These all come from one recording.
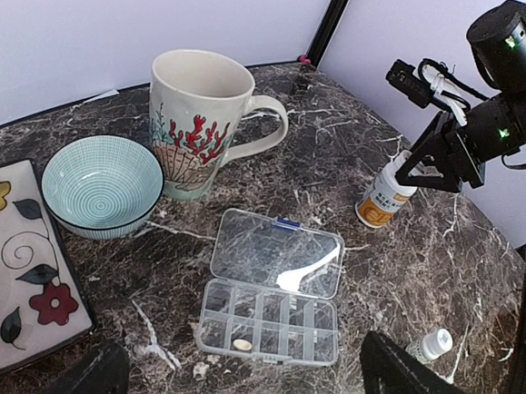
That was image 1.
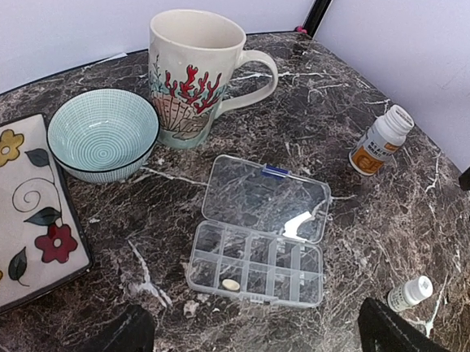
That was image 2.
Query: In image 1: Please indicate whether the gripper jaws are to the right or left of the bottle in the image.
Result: left
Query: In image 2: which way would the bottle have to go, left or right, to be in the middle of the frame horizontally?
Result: left
